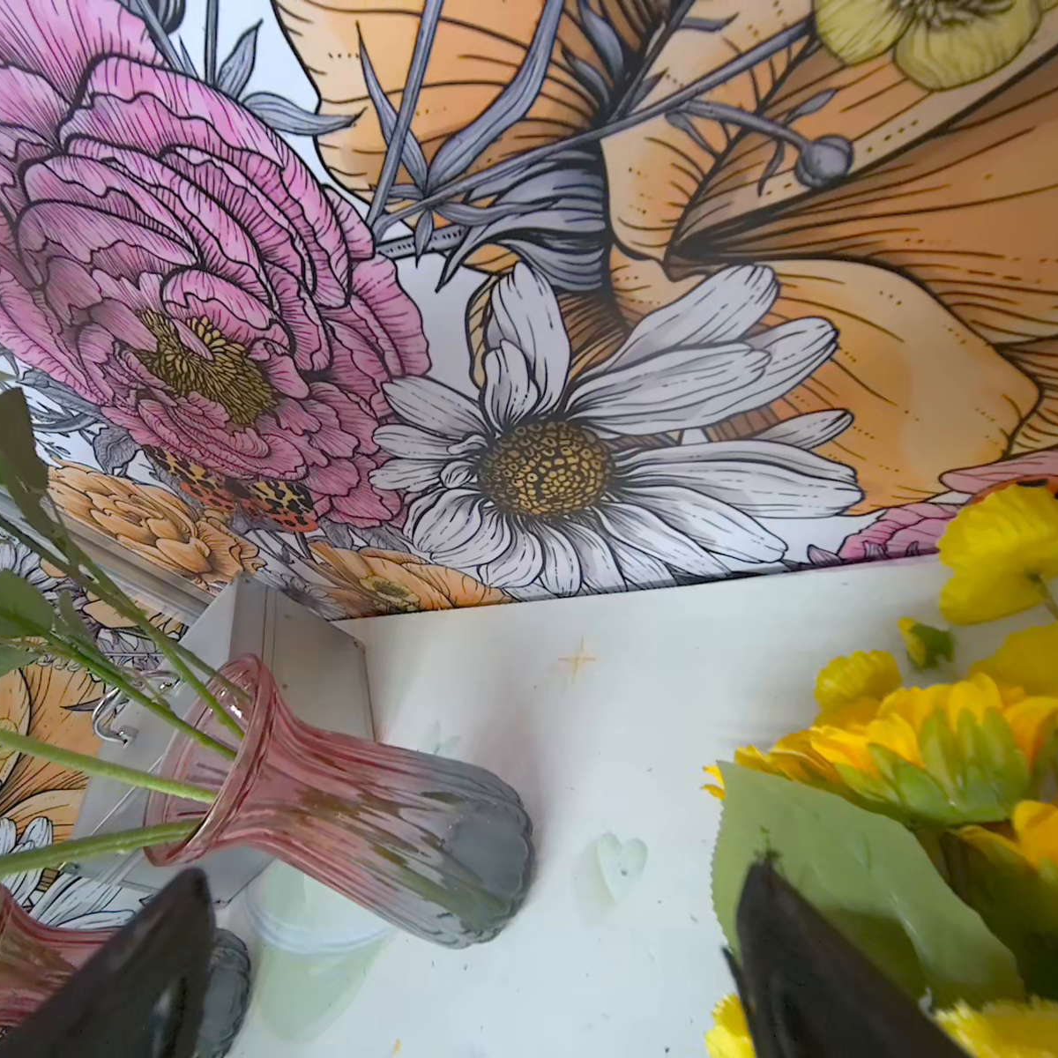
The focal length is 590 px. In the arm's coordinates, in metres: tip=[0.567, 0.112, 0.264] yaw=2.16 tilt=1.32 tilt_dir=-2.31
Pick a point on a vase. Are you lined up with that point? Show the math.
Vase: pixel (357, 826)
Spot straight below the gripper: (917, 1053)
Error right in the image: about -0.195 m
Error up in the image: about 0.090 m
Image right, in the arm's axes = (cos(yaw), sin(yaw)) = (cos(2.16), sin(2.16)) = (-0.556, 0.831)
Image up, in the arm's axes = (-sin(yaw), cos(yaw)) = (-0.831, -0.556)
Move = error right * image right + error up * image up = -0.195 * (-0.556, 0.831) + 0.090 * (-0.831, -0.556) = (0.034, -0.212) m
Target = tip + move = (0.567, 0.112) + (0.034, -0.212) = (0.601, -0.100) m
Distance to move = sqrt(0.034^2 + (-0.212)^2) = 0.215 m
Lined up (within 0.02 m)? 0.215 >= 0.02, so no
